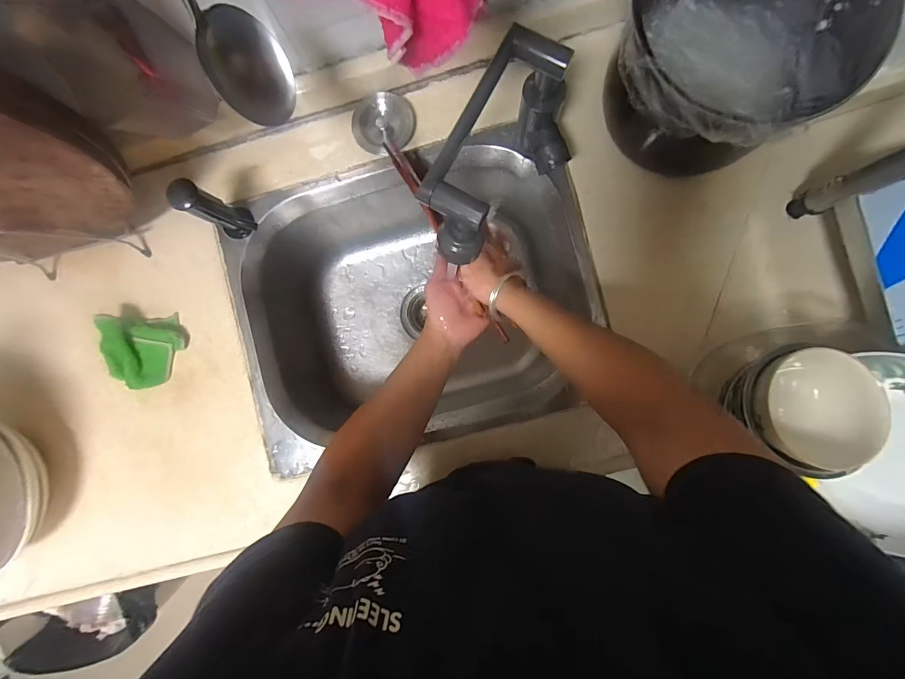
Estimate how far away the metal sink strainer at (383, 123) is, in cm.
53.3
